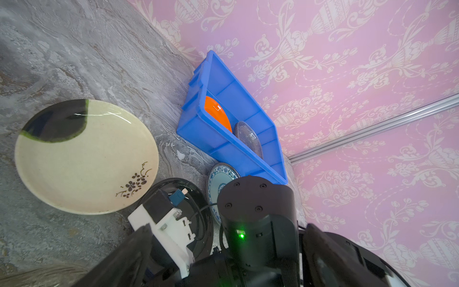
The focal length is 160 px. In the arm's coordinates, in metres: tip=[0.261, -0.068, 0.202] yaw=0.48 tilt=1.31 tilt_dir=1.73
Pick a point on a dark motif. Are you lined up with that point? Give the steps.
Dark motif: pixel (133, 186)
Where the gripper would land if it went straight down: (104, 257)
Gap right in the picture ≈ 0.000 m
Gap up in the picture ≈ 0.081 m
Picture right, in the arm's axes = (cos(yaw), sin(yaw)) = (cos(0.48), sin(0.48)) = (0.887, 0.462)
Picture up, in the arm's axes = (-sin(yaw), cos(yaw)) = (-0.462, 0.887)
Move = gap right * picture right + gap up * picture up = 0.000 * (0.887, 0.462) + 0.081 * (-0.462, 0.887) = (-0.037, 0.072) m
New position = tip + move = (0.261, -0.068) + (-0.037, 0.072) = (0.224, 0.004) m
Length of the move = sqrt((-0.037)^2 + 0.072^2) = 0.081 m
Lined up (within 0.02 m)? 0.081 >= 0.02, so no
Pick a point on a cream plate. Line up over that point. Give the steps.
Cream plate: pixel (86, 158)
Where the gripper would land if it went straight down: (104, 257)
Gap right in the picture ≈ -0.065 m
Gap up in the picture ≈ 0.096 m
Picture right, in the arm's axes = (cos(yaw), sin(yaw)) = (cos(0.48), sin(0.48)) = (0.887, 0.462)
Picture up, in the arm's axes = (-sin(yaw), cos(yaw)) = (-0.462, 0.887)
Move = gap right * picture right + gap up * picture up = -0.065 * (0.887, 0.462) + 0.096 * (-0.462, 0.887) = (-0.102, 0.055) m
New position = tip + move = (0.261, -0.068) + (-0.102, 0.055) = (0.159, -0.013) m
Length of the move = sqrt((-0.102)^2 + 0.055^2) = 0.116 m
Lined up already (within 0.02 m)? 0.116 >= 0.02, so no
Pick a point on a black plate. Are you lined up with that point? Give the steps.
Black plate: pixel (199, 247)
Where the gripper would land if it went straight down: (104, 257)
Gap right in the picture ≈ 0.138 m
Gap up in the picture ≈ 0.022 m
Picture right, in the arm's axes = (cos(yaw), sin(yaw)) = (cos(0.48), sin(0.48)) = (0.887, 0.462)
Picture up, in the arm's axes = (-sin(yaw), cos(yaw)) = (-0.462, 0.887)
Move = gap right * picture right + gap up * picture up = 0.138 * (0.887, 0.462) + 0.022 * (-0.462, 0.887) = (0.112, 0.083) m
New position = tip + move = (0.261, -0.068) + (0.112, 0.083) = (0.373, 0.015) m
Length of the move = sqrt(0.112^2 + 0.083^2) = 0.139 m
Lined up (within 0.02 m)? 0.139 >= 0.02, so no
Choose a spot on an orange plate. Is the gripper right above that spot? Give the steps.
Orange plate: pixel (212, 108)
Where the gripper would land if it went straight down: (104, 257)
Gap right in the picture ≈ 0.119 m
Gap up in the picture ≈ 0.334 m
Picture right, in the arm's axes = (cos(yaw), sin(yaw)) = (cos(0.48), sin(0.48)) = (0.887, 0.462)
Picture up, in the arm's axes = (-sin(yaw), cos(yaw)) = (-0.462, 0.887)
Move = gap right * picture right + gap up * picture up = 0.119 * (0.887, 0.462) + 0.334 * (-0.462, 0.887) = (-0.049, 0.351) m
New position = tip + move = (0.261, -0.068) + (-0.049, 0.351) = (0.212, 0.283) m
Length of the move = sqrt((-0.049)^2 + 0.351^2) = 0.354 m
Lined up (within 0.02 m)? 0.354 >= 0.02, so no
